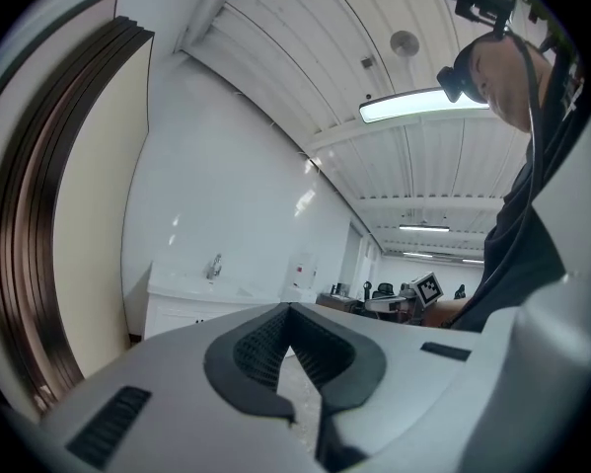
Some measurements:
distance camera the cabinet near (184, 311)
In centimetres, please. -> 76 centimetres
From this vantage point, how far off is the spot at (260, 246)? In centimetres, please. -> 176 centimetres
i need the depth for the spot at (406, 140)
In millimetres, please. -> 1506 millimetres
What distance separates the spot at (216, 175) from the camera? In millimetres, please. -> 1290 millimetres
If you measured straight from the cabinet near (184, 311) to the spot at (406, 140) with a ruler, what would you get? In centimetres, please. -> 289 centimetres
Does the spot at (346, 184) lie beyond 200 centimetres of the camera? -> yes
